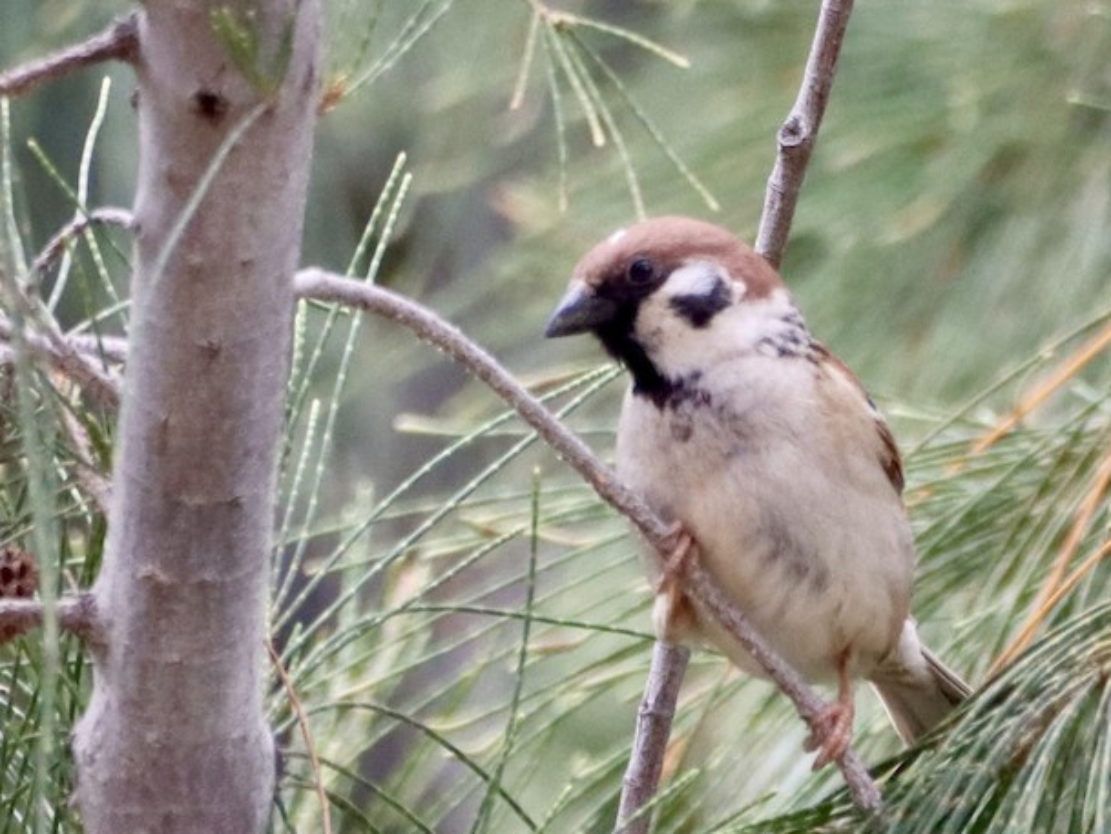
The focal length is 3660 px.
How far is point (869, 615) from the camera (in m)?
0.71
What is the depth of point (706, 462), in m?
0.71
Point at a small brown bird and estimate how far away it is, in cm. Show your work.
Position in the image: (761, 468)
Endpoints: (626, 227), (911, 740)
Apparent size = √((911 - 626)² + (740 - 227)²) = 587 px
Actual size ≈ 11.5 cm
Depth = focal length · actual size / apparent size = 3660 · 11.5 / 587 = 71.7 cm
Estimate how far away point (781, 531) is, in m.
0.71
